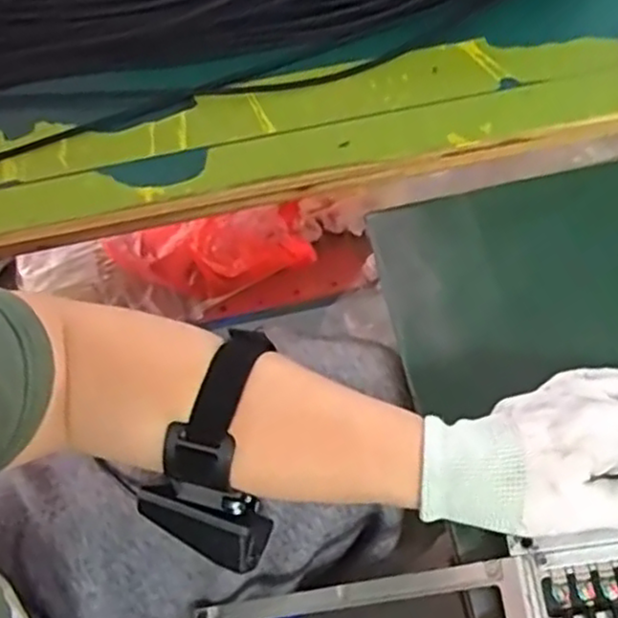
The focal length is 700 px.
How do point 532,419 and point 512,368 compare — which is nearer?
point 532,419

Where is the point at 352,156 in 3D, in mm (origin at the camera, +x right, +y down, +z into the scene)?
(30, -97, 460)

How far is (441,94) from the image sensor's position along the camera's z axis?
0.469 meters

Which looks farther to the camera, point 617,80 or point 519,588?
point 617,80

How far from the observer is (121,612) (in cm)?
42.5

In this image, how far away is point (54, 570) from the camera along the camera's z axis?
422 mm

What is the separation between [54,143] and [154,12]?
0.356 feet

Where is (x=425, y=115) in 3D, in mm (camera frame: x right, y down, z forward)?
(77, -126, 464)

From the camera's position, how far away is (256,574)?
0.423 metres

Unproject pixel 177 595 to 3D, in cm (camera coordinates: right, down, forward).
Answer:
(-8.0, 17.7, 42.5)

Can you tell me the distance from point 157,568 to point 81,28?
353 mm

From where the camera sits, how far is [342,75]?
0.488 metres

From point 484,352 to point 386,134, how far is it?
0.158 meters

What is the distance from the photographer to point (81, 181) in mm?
461

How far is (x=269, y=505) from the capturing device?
1.277 ft

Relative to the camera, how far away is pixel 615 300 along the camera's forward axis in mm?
406

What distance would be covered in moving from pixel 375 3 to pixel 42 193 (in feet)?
0.819

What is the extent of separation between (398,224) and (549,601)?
0.241 meters

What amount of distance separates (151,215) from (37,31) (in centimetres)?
15.2

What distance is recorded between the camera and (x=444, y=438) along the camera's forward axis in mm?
333

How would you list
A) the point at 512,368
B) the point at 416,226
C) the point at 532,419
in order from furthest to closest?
the point at 416,226
the point at 512,368
the point at 532,419

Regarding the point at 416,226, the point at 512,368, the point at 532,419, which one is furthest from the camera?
the point at 416,226
